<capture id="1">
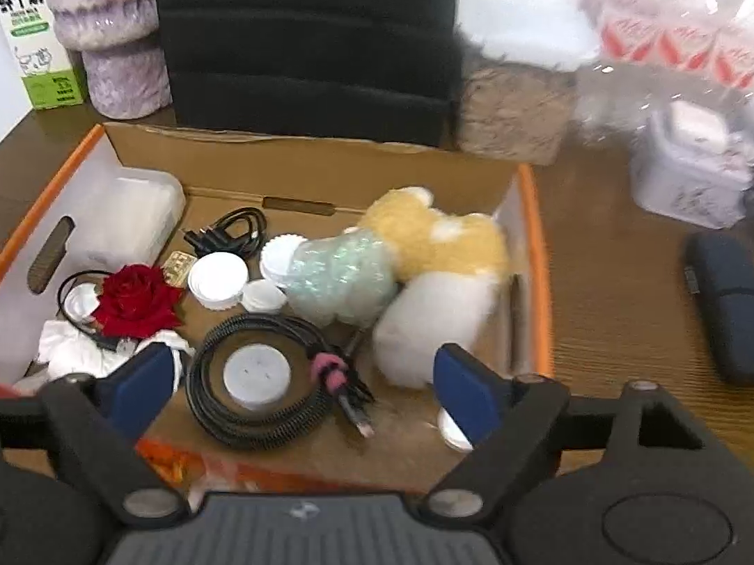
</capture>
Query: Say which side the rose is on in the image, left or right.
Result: Left.
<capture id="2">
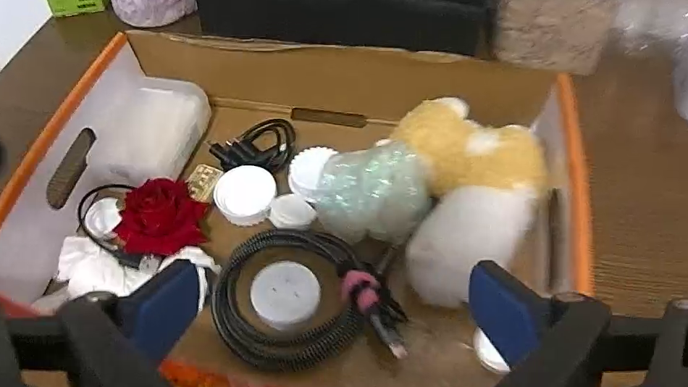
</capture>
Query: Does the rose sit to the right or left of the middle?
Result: Left.
